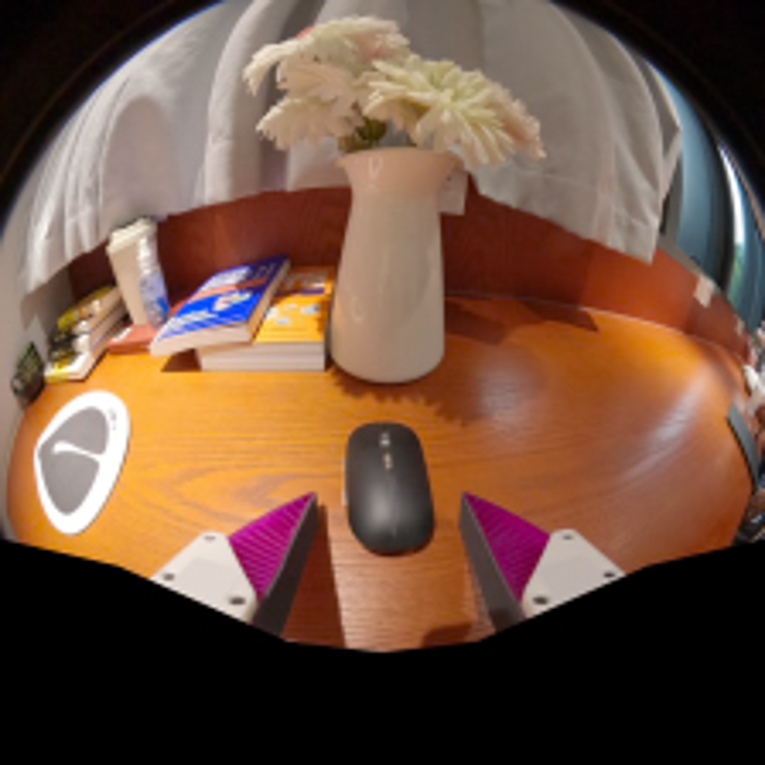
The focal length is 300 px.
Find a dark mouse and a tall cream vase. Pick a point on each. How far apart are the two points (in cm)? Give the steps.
Dark mouse: pixel (391, 486), depth ≈ 18.5 cm
Tall cream vase: pixel (391, 264), depth ≈ 24.5 cm
Difference in the image plane ≈ 16.9 cm
Depth difference = 24.5 - 18.5 = 6.0 cm
Total distance = sqrt(difference in the image plane^2 + depth difference^2) = sqrt(16.9^2 + 6.0^2) = 17.9 cm
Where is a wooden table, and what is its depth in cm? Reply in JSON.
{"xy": [582, 411], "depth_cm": 28.4}
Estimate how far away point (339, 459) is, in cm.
23.5
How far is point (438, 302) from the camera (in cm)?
28.7
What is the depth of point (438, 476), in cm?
22.7
